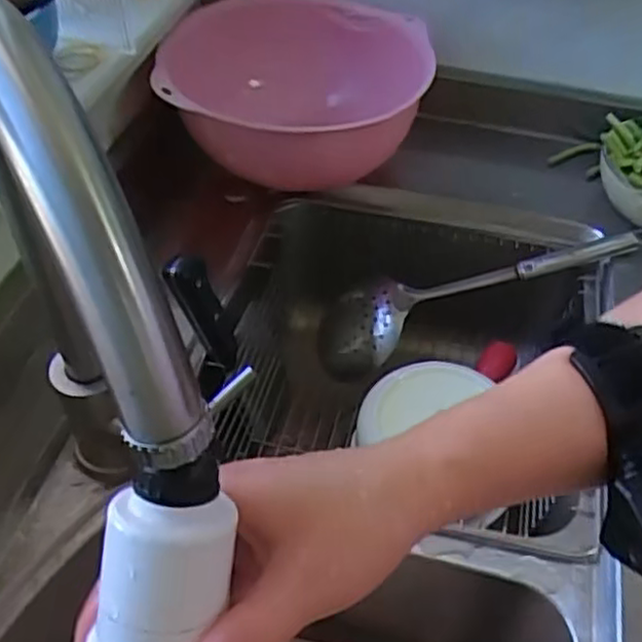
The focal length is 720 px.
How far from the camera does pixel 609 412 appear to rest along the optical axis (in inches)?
10.72

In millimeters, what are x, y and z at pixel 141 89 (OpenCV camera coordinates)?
(-153, -197, 618)

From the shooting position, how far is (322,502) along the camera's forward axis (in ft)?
0.799

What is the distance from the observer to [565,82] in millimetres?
736

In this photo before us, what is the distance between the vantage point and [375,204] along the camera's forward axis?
2.309 ft

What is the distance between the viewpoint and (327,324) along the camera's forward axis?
719 mm

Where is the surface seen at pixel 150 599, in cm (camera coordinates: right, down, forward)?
(-5.0, 8.2, 21.6)

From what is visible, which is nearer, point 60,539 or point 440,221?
point 60,539

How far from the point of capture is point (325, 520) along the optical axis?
0.795 feet

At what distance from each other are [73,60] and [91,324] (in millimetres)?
449

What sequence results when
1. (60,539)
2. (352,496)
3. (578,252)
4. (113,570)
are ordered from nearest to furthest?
(113,570)
(352,496)
(60,539)
(578,252)

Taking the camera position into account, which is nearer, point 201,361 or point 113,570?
point 113,570

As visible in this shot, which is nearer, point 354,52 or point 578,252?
point 578,252

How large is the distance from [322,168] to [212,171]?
11.2 centimetres

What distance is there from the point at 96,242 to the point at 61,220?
1.1 centimetres

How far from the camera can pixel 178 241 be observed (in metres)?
0.711

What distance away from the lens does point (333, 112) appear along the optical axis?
2.454 feet

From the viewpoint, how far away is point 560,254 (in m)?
0.652

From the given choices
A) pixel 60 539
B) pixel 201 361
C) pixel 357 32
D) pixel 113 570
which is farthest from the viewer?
pixel 357 32

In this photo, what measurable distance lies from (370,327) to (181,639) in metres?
0.467

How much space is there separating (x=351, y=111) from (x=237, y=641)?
618mm

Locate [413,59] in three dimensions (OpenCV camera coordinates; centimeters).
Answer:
(9.3, -26.3, 71.6)

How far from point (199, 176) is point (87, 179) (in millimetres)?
505
